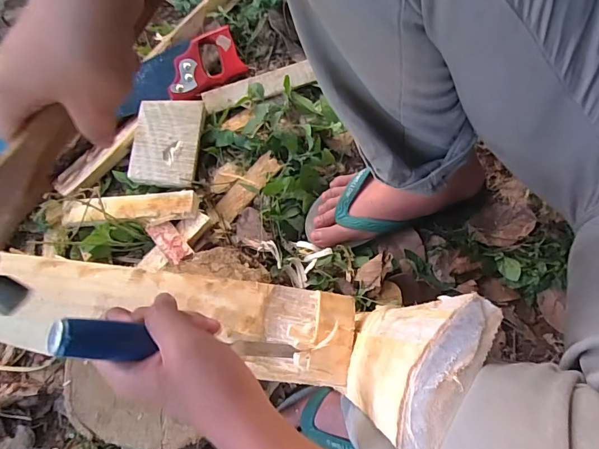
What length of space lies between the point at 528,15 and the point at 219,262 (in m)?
0.367

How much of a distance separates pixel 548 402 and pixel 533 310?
1.330 ft

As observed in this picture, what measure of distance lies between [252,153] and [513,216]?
1.231 ft

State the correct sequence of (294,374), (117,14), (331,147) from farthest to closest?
1. (331,147)
2. (294,374)
3. (117,14)

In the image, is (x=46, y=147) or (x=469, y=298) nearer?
(x=469, y=298)

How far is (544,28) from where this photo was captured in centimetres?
25.9

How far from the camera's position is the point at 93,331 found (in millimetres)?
249

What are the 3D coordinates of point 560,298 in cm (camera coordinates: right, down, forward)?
(32.4, 9.2, 50.0)

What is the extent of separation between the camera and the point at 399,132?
42.8 centimetres

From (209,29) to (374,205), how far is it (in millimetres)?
430

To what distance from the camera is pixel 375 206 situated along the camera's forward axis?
0.543 meters

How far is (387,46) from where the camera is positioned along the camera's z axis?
0.296 m

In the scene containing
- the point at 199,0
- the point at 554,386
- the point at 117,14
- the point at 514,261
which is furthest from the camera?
the point at 199,0

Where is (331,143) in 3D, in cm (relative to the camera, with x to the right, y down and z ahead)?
(5.0, -12.6, 62.5)

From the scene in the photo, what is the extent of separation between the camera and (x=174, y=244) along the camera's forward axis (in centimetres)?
55.5

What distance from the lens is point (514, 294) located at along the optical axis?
51.4 cm

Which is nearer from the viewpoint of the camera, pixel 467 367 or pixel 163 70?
pixel 467 367

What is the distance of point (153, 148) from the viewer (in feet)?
1.946

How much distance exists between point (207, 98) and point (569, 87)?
1.659 feet

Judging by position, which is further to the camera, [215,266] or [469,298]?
[215,266]

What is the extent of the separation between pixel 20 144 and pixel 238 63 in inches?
18.10

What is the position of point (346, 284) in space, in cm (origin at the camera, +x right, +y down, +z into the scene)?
(6.3, 8.0, 53.1)

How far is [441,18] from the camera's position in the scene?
0.870 ft
